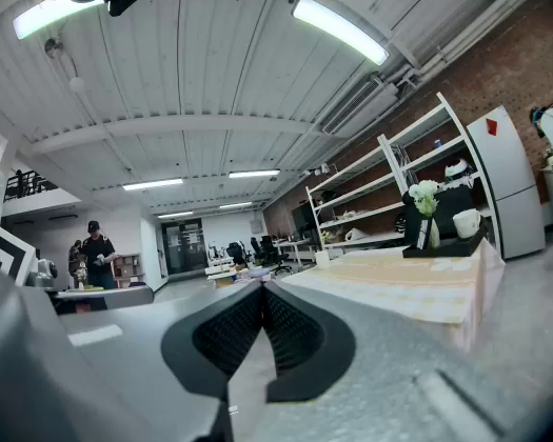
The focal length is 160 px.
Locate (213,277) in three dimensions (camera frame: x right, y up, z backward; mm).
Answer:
(-615, -568, -1478)

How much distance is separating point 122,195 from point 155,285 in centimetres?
297.3

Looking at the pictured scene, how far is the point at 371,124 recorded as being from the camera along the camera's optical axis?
236.5 centimetres

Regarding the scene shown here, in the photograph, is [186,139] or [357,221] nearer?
[186,139]

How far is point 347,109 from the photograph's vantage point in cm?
207.6

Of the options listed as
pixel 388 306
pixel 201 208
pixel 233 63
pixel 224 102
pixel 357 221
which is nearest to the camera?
pixel 388 306

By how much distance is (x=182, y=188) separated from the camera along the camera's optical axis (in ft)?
12.817

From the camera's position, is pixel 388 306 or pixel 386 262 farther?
pixel 386 262

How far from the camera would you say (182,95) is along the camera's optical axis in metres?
1.376

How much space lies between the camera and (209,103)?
1.645 m

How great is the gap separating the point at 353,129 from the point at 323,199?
4.885ft

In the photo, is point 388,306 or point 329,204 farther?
point 329,204

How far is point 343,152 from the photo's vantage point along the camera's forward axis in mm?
3175

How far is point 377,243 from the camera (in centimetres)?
257.1

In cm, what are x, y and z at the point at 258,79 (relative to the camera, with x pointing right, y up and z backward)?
(-19.0, 170.9, -148.8)

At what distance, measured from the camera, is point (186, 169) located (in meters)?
3.083

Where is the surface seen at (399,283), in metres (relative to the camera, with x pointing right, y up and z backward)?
(0.376, -0.198, -0.417)

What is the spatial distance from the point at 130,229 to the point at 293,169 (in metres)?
5.231

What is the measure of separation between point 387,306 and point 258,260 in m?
5.835

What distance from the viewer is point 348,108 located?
205.2 centimetres

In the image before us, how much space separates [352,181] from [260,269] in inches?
104.05

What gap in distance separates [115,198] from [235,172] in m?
3.646

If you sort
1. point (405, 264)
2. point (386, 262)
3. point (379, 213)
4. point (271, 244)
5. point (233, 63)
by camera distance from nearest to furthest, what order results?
point (405, 264) < point (386, 262) < point (233, 63) < point (379, 213) < point (271, 244)
